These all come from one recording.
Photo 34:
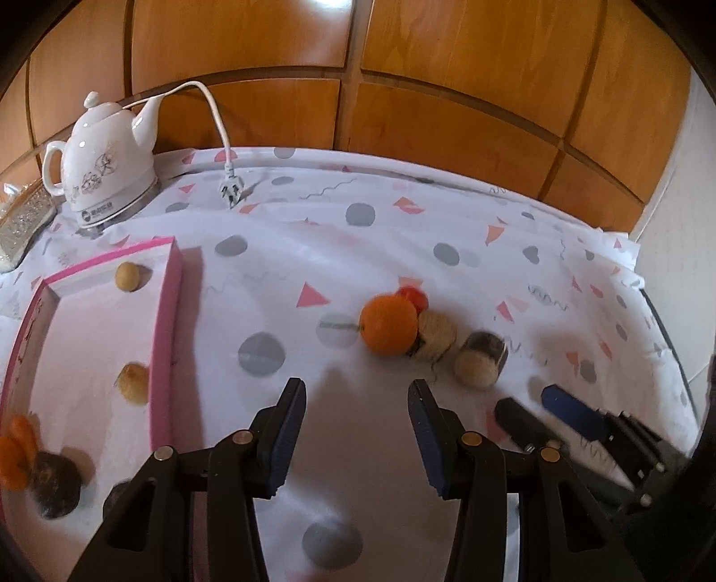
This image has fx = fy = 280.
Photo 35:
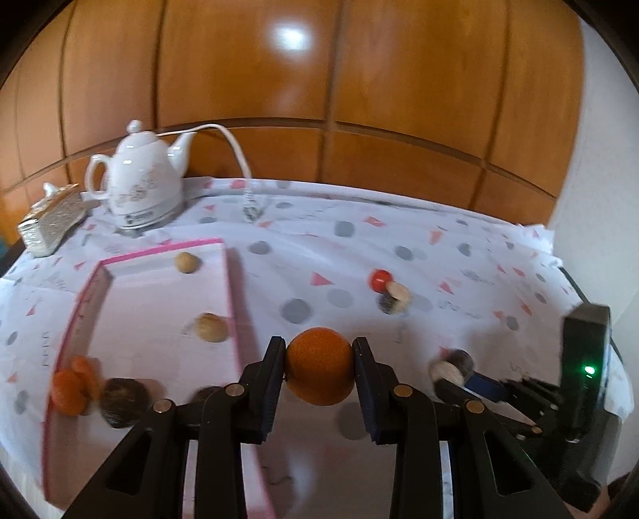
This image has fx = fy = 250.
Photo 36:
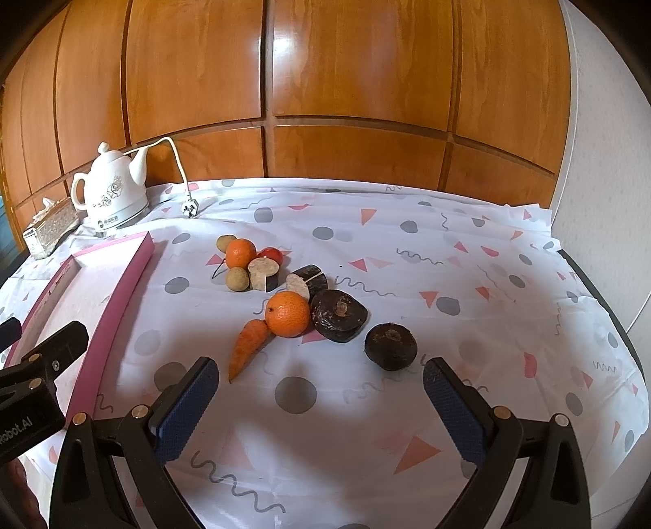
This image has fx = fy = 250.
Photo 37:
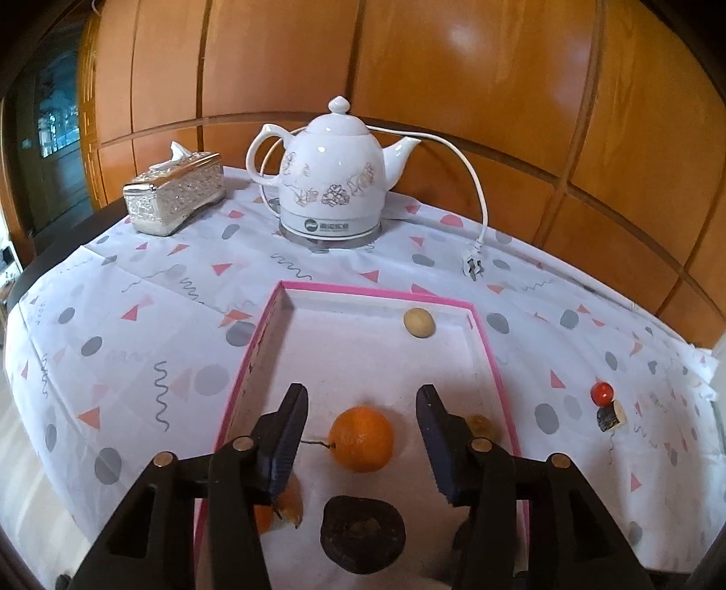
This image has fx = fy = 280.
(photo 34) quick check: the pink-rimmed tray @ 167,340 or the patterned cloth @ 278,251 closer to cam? The closer one is the pink-rimmed tray.
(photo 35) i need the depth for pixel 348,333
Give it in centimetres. Roughly 23.4 centimetres.
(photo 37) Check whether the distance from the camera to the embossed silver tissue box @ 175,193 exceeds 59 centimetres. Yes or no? No.
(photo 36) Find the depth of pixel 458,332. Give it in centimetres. About 22.0 centimetres from the camera.
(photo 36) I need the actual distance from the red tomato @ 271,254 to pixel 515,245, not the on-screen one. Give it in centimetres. Around 44.0 centimetres.
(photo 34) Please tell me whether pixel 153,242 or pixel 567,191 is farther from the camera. Pixel 567,191 is further.
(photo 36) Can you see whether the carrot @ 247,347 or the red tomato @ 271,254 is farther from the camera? The red tomato is the farther one.
